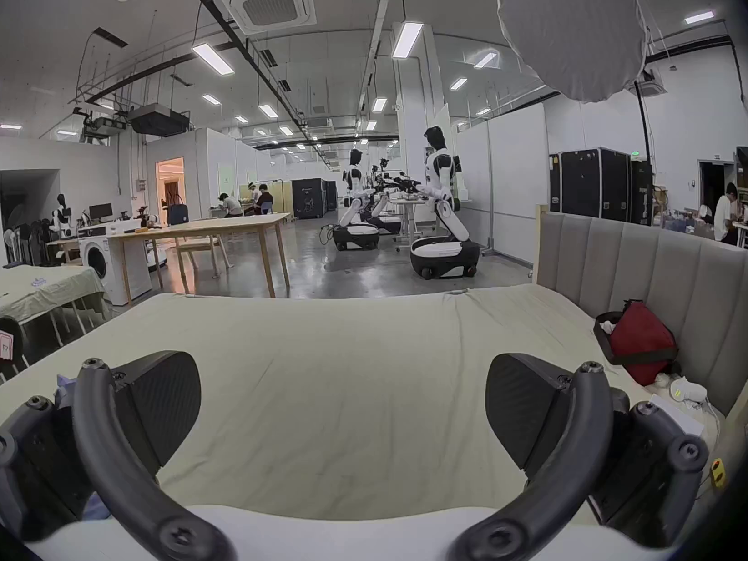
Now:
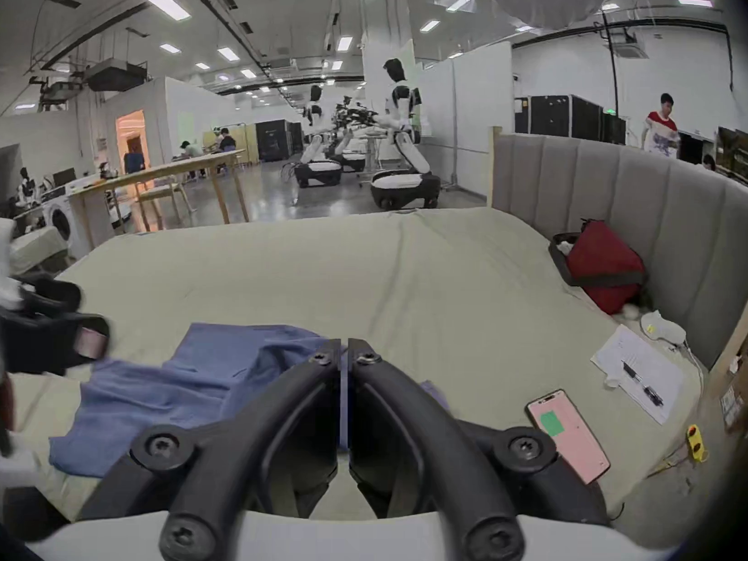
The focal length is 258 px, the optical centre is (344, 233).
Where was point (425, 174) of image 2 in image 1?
[465, 242]
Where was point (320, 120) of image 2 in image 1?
[360, 184]
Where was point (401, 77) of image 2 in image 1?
[441, 145]
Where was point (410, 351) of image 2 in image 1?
[484, 440]
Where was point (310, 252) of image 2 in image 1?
[376, 340]
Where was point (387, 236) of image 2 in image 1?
[446, 323]
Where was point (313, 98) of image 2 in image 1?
[353, 161]
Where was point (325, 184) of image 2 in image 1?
[363, 248]
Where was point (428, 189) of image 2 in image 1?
[468, 257]
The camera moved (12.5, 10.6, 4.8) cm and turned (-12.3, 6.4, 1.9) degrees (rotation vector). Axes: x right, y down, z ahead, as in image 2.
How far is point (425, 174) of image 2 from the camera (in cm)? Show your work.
Same point in image 1: (465, 242)
Lens distortion: too large to triangulate
Depth ≈ 251.4 cm
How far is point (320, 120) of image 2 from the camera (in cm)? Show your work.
Same point in image 1: (360, 184)
Lens distortion: small
With the camera's turn undone = (360, 184) rotated by (12.3, -6.4, -1.9) degrees = (328, 123)
Parallax in x = 328 - 320 = 8 px, too small to triangulate
Depth ≈ 351.0 cm
